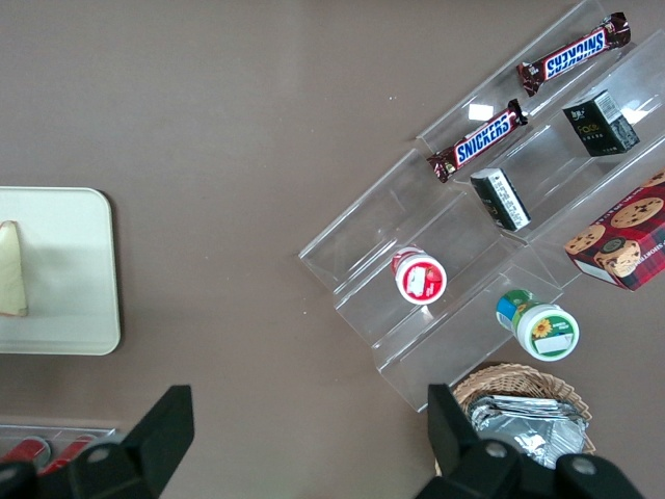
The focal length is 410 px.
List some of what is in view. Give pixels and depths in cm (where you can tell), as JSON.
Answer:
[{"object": "sandwich", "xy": [14, 268]}, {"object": "tray", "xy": [69, 281], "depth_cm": 63.6}]

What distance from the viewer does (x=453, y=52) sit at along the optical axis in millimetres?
566

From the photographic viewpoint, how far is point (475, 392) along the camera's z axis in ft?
2.000

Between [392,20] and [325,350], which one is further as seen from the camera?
[325,350]

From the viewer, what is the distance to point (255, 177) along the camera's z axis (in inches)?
23.62

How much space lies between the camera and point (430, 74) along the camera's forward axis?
57.1 centimetres

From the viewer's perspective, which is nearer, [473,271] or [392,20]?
[392,20]

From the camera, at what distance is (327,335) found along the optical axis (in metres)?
0.640

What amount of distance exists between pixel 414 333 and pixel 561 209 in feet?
0.821

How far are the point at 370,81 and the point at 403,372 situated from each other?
0.404 m

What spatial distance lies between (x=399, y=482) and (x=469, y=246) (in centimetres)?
40.6

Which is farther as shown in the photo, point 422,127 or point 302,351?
point 302,351

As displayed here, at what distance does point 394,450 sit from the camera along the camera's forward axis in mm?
673

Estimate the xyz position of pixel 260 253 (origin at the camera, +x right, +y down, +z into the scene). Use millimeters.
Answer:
(-118, 10, 619)

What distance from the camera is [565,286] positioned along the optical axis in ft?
1.642

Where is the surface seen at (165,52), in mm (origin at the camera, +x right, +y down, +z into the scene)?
(-240, -269, 574)

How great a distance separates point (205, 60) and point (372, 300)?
0.411 m

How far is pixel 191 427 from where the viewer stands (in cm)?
14.0
